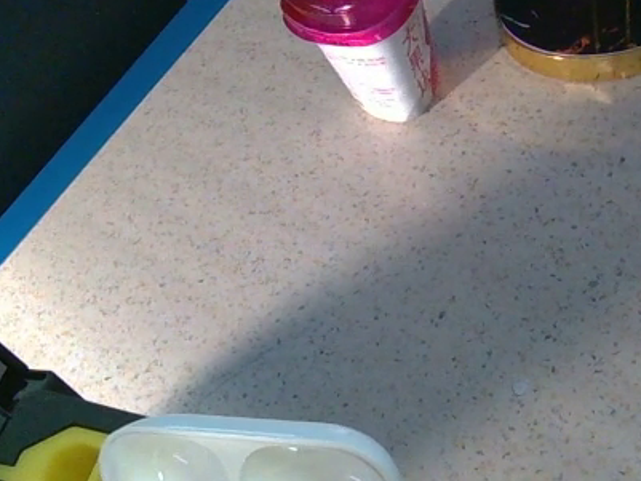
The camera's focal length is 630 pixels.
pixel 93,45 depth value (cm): 65.2
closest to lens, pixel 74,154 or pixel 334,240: pixel 334,240
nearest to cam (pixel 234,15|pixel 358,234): pixel 358,234
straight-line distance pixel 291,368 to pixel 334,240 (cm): 9.5
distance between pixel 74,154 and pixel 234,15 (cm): 21.1
